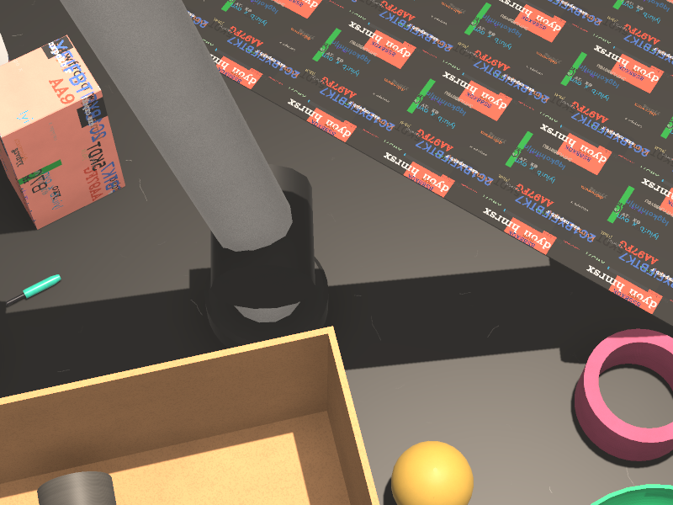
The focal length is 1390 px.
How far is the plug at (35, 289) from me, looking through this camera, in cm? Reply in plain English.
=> The camera is 123cm from the plug at (35, 289).
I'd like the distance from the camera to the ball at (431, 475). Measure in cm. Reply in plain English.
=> Maybe 110cm.
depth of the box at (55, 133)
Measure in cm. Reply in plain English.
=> Estimated at 115cm.
